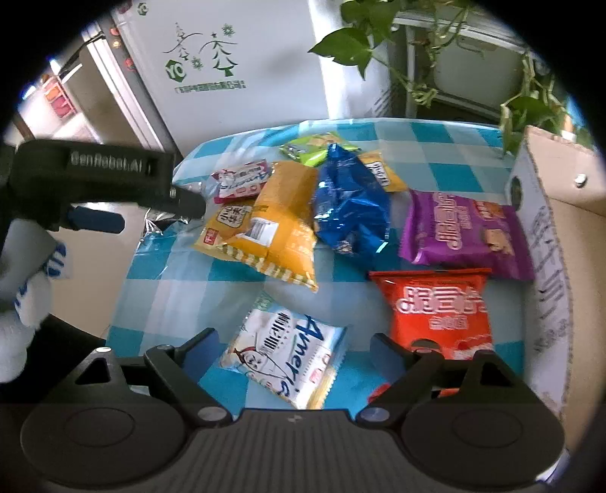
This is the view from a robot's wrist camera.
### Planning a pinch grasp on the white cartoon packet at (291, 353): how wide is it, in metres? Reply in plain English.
The real width of the white cartoon packet at (291, 353) is roughly 0.075 m.

